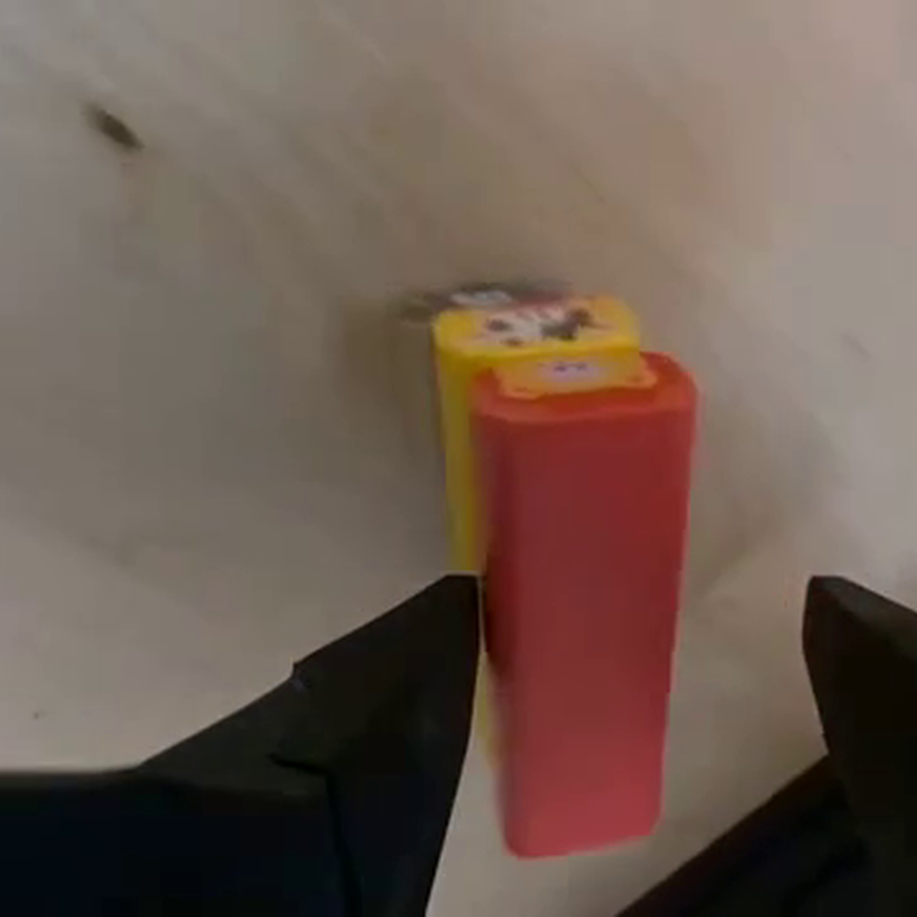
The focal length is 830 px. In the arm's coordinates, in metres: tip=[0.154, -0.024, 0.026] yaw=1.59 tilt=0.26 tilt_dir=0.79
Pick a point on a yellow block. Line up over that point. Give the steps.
Yellow block: at (576, 327)
Spot straight below the gripper: (652, 602)
Gap right in the picture: about -0.006 m
Gap up in the picture: about 0.032 m
Picture right, in the arm's axes = (cos(yaw), sin(yaw)) = (cos(1.59), sin(1.59)) = (-0.019, 1.000)
Picture up, in the arm's axes = (-sin(yaw), cos(yaw)) = (-1.000, -0.019)
Move = gap right * picture right + gap up * picture up = -0.006 * (-0.019, 1.000) + 0.032 * (-1.000, -0.019) = (-0.032, -0.007) m
Target = tip + move = (0.154, -0.024) + (-0.032, -0.007) = (0.122, -0.031) m
Distance to move = sqrt((-0.032)^2 + (-0.007)^2) = 0.033 m
Lined up before the move (within 0.02 m)? 0.033 >= 0.02, so no
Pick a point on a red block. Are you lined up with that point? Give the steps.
Red block: at (582, 447)
Spot straight below the gripper: (652, 602)
Gap right in the picture: about -0.010 m
Gap up in the picture: about 0.025 m
Picture right, in the arm's axes = (cos(yaw), sin(yaw)) = (cos(1.59), sin(1.59)) = (-0.019, 1.000)
Picture up, in the arm's axes = (-sin(yaw), cos(yaw)) = (-1.000, -0.019)
Move = gap right * picture right + gap up * picture up = -0.010 * (-0.019, 1.000) + 0.025 * (-1.000, -0.019) = (-0.025, -0.010) m
Target = tip + move = (0.154, -0.024) + (-0.025, -0.010) = (0.129, -0.034) m
Distance to move = sqrt((-0.025)^2 + (-0.010)^2) = 0.027 m
Lined up (within 0.02 m)? 0.027 >= 0.02, so no
